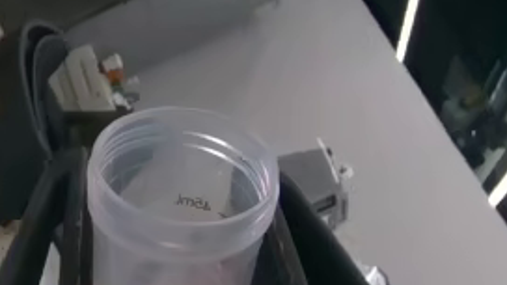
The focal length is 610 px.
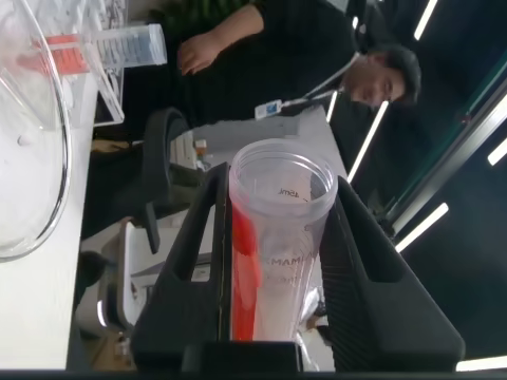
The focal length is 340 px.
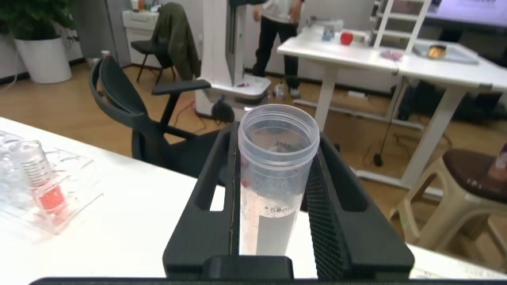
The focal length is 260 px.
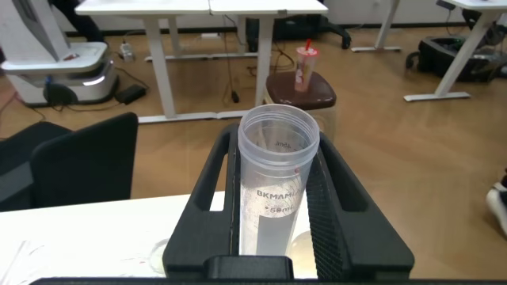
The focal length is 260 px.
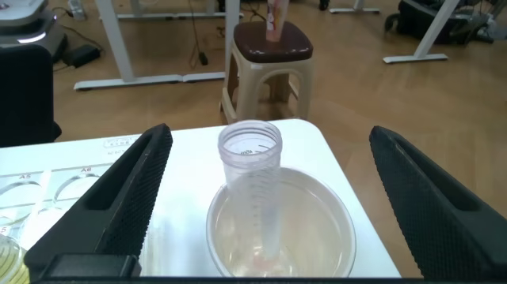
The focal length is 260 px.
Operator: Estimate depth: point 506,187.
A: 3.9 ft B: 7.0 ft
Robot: A
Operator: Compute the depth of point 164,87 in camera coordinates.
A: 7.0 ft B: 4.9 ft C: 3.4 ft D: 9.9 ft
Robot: B
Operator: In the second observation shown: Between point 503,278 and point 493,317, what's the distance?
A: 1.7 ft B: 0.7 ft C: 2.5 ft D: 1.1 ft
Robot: A
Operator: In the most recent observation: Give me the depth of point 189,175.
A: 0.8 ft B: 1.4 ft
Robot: A
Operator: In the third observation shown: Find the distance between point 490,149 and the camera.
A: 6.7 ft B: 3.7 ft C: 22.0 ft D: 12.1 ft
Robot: A
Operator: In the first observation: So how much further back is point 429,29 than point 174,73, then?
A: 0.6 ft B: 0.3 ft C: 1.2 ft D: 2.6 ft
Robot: D
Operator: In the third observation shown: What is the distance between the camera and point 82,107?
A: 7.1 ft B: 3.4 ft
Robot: A
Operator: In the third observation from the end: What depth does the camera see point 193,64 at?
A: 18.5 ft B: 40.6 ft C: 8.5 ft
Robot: C
